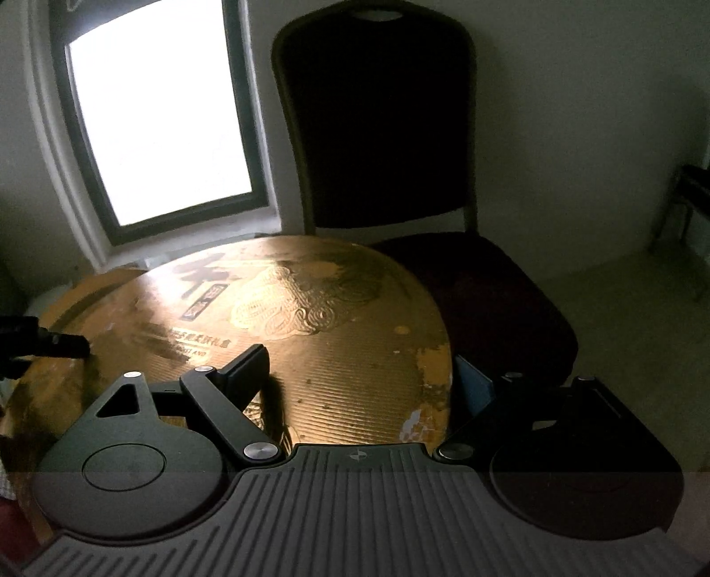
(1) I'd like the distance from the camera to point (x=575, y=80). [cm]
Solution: 66.4 centimetres
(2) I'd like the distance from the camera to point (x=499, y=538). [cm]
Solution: 3.6 centimetres
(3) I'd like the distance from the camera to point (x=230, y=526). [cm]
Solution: 3.8 centimetres
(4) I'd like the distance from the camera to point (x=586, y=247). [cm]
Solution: 107.6 centimetres
